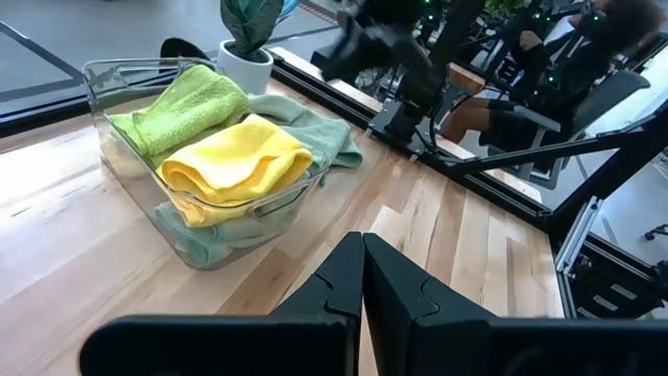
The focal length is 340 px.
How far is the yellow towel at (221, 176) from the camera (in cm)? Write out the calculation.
Physical span ~ 14.4 cm
Endpoints: (173, 202), (293, 138)
Span in pixels = sqrt((293 - 173)**2 + (202 - 138)**2) = 136 px
Depth = focal length * physical span / span in pixels = 340 * 14.4 / 136 = 36.0 cm
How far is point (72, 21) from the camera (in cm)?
234.3
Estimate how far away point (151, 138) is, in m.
0.38
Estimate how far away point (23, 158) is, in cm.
37.3
